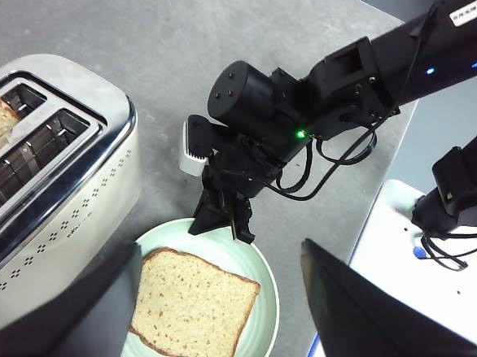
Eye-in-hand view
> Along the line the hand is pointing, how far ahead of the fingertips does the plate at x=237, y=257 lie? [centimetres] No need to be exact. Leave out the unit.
30
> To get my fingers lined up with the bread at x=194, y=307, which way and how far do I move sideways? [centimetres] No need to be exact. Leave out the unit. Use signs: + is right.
-3
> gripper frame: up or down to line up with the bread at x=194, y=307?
down
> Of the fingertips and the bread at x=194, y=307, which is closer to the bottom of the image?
the bread at x=194, y=307
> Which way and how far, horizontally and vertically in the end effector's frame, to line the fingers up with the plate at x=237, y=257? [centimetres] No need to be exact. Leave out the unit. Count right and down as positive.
[2, 21]
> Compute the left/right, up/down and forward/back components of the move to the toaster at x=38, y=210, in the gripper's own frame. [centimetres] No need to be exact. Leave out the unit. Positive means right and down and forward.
[-15, 7, 17]
